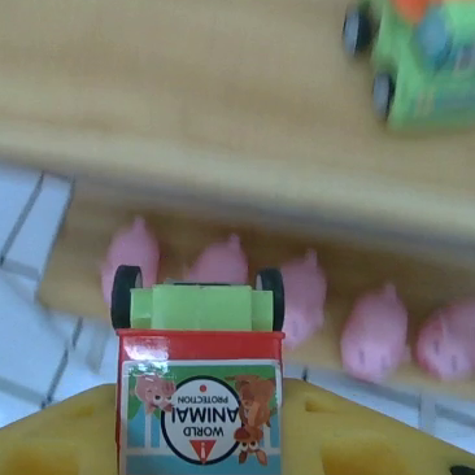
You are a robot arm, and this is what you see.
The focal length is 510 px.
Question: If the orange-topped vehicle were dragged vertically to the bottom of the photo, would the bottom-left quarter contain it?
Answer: no

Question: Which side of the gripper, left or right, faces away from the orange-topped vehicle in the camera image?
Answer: left

